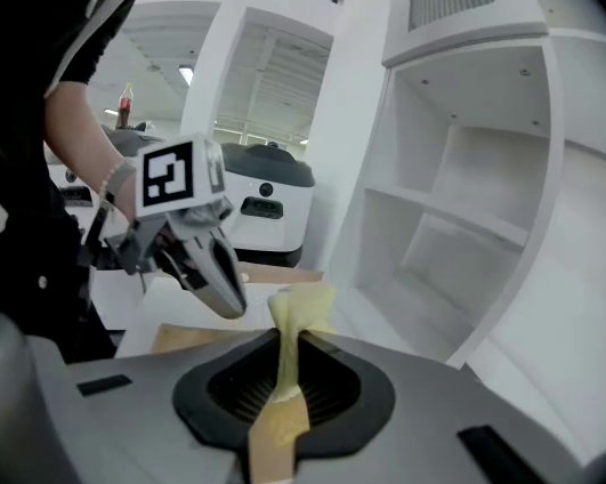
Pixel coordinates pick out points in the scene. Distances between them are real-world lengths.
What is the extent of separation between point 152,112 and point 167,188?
5.99 m

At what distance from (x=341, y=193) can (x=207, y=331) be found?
0.81 metres

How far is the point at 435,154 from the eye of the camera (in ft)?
1.13

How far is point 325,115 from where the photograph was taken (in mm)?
1065

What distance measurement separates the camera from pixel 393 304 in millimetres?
389

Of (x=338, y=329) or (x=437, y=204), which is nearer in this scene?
(x=437, y=204)

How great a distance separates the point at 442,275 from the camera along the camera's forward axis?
1.203ft

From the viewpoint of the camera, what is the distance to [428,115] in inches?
11.59

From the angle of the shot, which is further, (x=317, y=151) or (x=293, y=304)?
(x=317, y=151)

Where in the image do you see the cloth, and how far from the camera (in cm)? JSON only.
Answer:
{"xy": [295, 314], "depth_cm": 10.4}

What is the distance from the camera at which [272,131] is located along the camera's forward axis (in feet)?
14.63

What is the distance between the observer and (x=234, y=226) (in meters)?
0.64

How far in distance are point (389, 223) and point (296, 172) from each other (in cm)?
44.0

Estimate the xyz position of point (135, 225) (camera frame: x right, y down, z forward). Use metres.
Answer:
(-0.146, -0.016, 0.111)

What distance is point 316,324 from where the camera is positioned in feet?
0.35

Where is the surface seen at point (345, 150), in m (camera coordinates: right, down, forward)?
(0.224, -0.477, 0.832)

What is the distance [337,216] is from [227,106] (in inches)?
176.84
